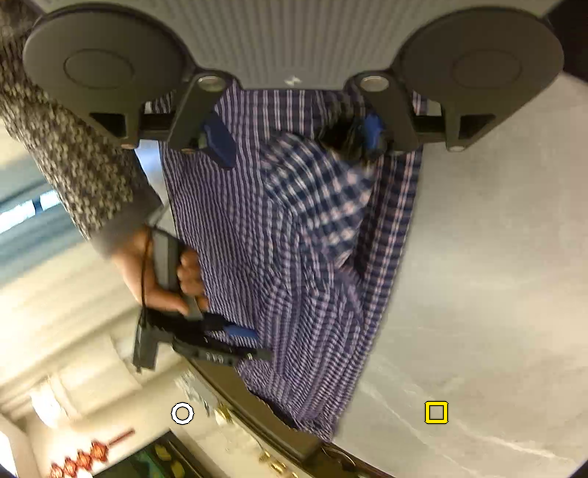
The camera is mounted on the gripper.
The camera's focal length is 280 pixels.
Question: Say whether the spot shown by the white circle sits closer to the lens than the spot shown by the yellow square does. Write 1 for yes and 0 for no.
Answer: 0

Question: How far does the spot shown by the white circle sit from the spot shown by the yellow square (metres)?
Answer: Straight line: 1.904 m.

